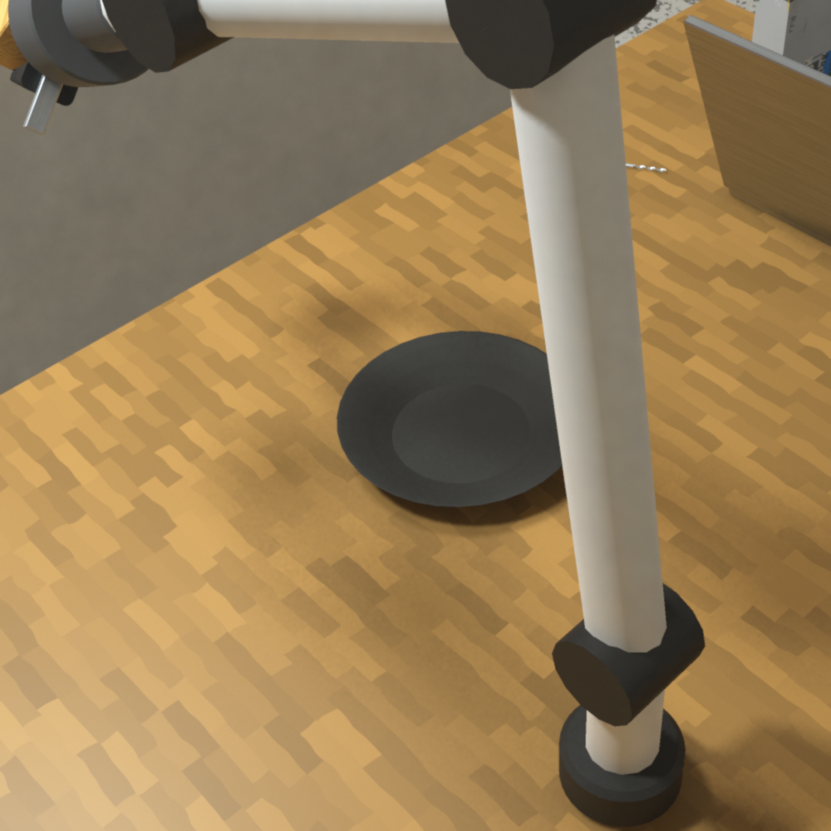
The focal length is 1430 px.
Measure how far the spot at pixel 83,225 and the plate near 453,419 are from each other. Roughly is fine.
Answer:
56 centimetres.
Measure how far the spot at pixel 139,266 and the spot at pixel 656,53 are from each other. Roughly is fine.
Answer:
57 centimetres.
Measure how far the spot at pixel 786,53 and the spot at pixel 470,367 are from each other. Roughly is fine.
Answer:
39 centimetres.
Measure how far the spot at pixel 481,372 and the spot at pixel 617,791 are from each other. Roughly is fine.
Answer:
37 centimetres.
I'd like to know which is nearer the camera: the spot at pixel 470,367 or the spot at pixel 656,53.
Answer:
The spot at pixel 470,367.
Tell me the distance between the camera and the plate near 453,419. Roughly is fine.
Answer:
103 centimetres.
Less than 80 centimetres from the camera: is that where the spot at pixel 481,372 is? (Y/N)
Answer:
N.
